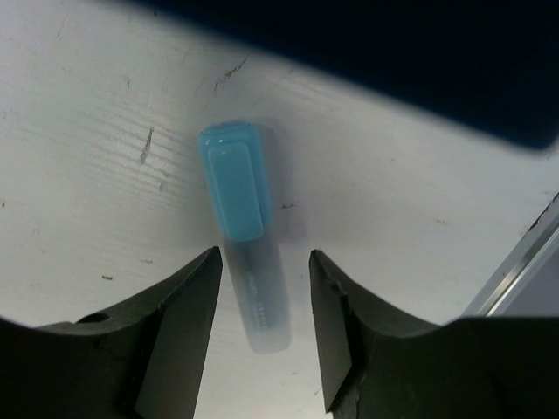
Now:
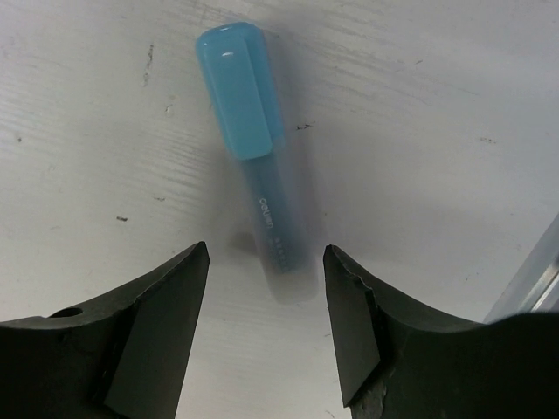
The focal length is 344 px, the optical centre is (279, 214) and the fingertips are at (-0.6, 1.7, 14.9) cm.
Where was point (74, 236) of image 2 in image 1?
[55, 292]
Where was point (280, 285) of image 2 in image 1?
[259, 339]
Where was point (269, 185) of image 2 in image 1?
[256, 261]
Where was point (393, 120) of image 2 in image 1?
[367, 204]
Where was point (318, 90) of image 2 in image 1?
[304, 176]
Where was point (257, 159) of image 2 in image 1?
[248, 241]
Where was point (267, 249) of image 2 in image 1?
[250, 312]
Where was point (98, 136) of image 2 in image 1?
[88, 205]
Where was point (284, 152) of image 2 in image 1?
[271, 230]
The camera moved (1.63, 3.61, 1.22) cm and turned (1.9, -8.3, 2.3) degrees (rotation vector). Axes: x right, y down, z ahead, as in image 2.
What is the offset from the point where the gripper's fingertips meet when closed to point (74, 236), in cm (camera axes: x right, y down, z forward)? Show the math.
In image 1: (55, 292)
Lens distortion: small
Without the rotation = (55, 292) rotated by (-1.9, 8.3, -2.3) degrees = (122, 305)
Parallax in y = 305 - 236 = 69 px
Pixels from centre = 305 - 214 = 91 px
Depth = (focal length · move down - pixels from centre · move ahead) / parallax = (344 · 3.61 - 91 · 1.22) / 69 = (1241.84 - 111.02) / 69 = 1130.82 / 69 = 16.4 cm
Right of the camera = (x - centre x) · depth / focal length = (74 - 279) · 16.4 / 344 = -9.8 cm
Down from the camera = (y - centre y) · depth / focal length = (236 - 214) · 16.4 / 344 = 1.0 cm
From the fingertips = (right, down, depth) - fingertips = (-9.8, 1.0, 16.4) - (-0.6, 1.7, 14.9) = (-9.2, -0.7, 1.5) cm
Between the fingers? no
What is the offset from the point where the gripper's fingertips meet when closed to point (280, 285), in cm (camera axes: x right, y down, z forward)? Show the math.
In image 1: (259, 339)
Lens distortion: small
Without the rotation = (259, 339) rotated by (-1.9, 8.3, -2.3) degrees = (314, 352)
Parallax in y = 352 - 285 = 67 px
Pixels from centre = 352 - 214 = 138 px
Depth = (focal length · move down - pixels from centre · move ahead) / parallax = (344 · 3.61 - 138 · 1.22) / 67 = (1241.84 - 168.36) / 67 = 1073.48 / 67 = 16.0 cm
Right of the camera = (x - centre x) · depth / focal length = (280 - 279) · 16.0 / 344 = 0.0 cm
Down from the camera = (y - centre y) · depth / focal length = (285 - 214) · 16.0 / 344 = 3.3 cm
From the fingertips = (right, down, depth) - fingertips = (0.0, 3.3, 16.0) - (-0.6, 1.7, 14.9) = (0.6, 1.6, 1.1) cm
Between the fingers? no
